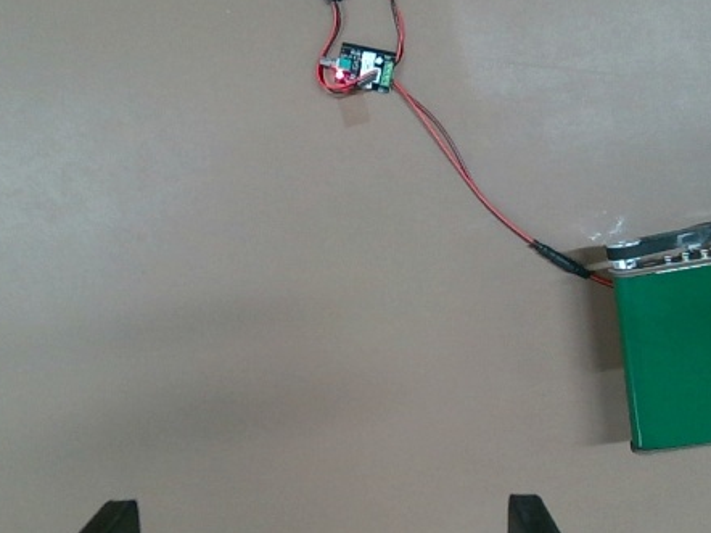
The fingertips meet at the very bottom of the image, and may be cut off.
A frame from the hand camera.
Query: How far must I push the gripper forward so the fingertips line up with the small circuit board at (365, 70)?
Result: about 39.8 cm
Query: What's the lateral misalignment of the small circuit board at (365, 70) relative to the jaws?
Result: 0.9 cm to the right
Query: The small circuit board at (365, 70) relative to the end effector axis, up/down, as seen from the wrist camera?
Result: 20.7 cm up
